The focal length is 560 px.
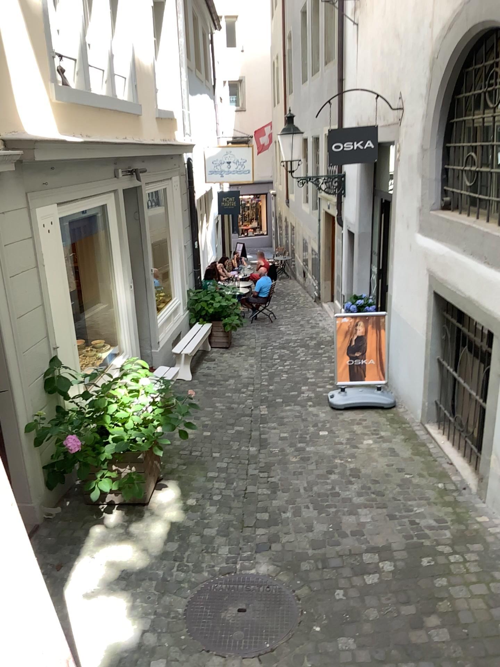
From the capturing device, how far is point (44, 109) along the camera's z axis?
4453 millimetres

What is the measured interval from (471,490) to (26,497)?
3.48 m

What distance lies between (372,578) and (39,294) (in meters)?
3.16

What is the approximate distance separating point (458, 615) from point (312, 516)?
1.40 meters

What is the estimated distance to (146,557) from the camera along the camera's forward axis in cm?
396

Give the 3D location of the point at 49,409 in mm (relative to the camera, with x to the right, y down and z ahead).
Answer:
(-1618, 622, 4457)

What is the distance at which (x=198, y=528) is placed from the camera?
14.1 ft

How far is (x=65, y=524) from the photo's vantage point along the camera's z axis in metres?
4.28

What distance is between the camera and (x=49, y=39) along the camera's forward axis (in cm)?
456

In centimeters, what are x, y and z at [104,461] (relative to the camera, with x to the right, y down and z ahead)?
(-120, 106, 453)

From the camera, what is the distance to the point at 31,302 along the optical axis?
13.6 ft

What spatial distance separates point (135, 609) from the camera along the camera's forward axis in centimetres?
348

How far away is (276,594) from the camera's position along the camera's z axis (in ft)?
11.8

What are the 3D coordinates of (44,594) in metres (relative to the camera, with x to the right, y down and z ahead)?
(-0.88, 1.12, 2.37)

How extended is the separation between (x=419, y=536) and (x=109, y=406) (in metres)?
2.52

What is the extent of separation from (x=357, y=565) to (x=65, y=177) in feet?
12.7

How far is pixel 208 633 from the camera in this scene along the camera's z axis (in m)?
3.31
